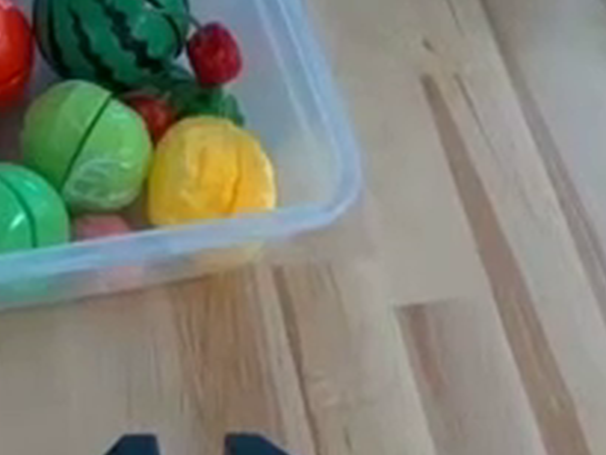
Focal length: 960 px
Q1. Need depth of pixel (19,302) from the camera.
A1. About 36.2 cm from the camera.

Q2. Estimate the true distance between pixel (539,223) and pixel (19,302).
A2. That's roughly 24.0 cm.

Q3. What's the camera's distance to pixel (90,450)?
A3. I'd estimate 35.2 cm.

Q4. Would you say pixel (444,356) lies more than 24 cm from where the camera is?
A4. yes

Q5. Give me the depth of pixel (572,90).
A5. The camera is 51.5 cm from pixel (572,90).

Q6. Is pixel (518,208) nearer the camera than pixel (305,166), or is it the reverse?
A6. The closer one is pixel (305,166).

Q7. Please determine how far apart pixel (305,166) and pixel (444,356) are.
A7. 9.9 cm

